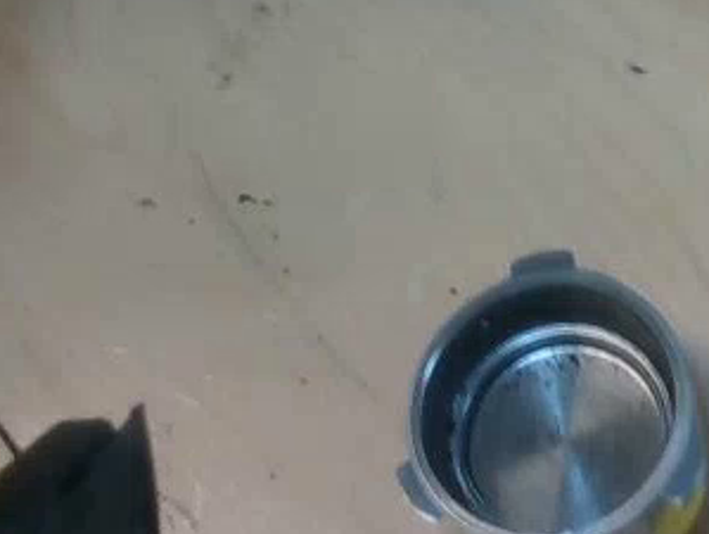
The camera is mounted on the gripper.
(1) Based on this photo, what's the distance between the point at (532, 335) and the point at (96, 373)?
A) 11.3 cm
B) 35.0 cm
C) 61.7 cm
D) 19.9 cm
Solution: A)
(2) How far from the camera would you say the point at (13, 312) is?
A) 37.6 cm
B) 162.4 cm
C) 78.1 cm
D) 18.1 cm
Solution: A)
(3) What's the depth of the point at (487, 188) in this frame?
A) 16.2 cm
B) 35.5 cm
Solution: B)
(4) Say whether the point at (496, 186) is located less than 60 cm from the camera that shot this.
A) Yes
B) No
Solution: A)
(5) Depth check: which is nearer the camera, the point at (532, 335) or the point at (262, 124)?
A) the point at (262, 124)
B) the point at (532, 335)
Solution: B)
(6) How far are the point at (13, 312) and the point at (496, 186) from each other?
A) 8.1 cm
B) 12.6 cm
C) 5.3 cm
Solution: B)
